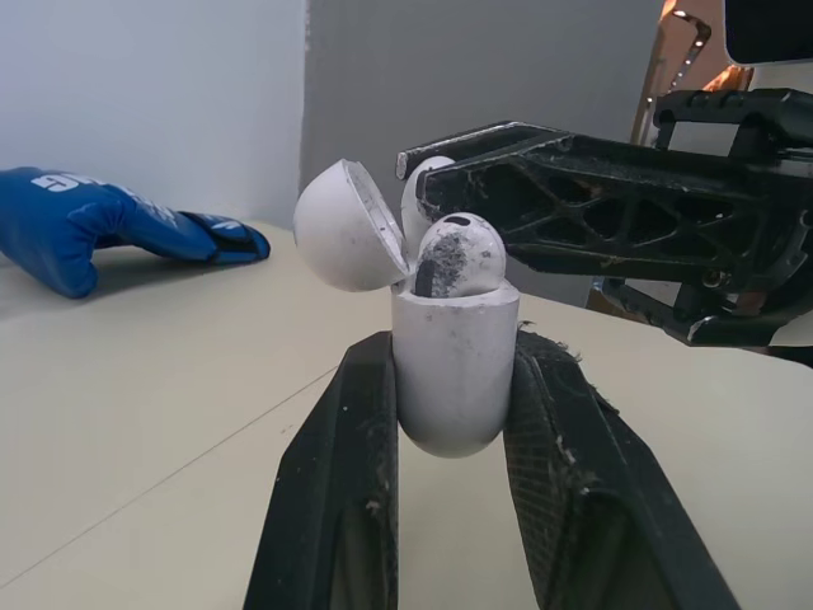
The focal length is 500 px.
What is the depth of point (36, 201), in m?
0.43
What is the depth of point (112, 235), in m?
0.48
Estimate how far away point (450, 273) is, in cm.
7.3
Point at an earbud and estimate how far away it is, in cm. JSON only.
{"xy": [461, 254], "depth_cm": 7.3}
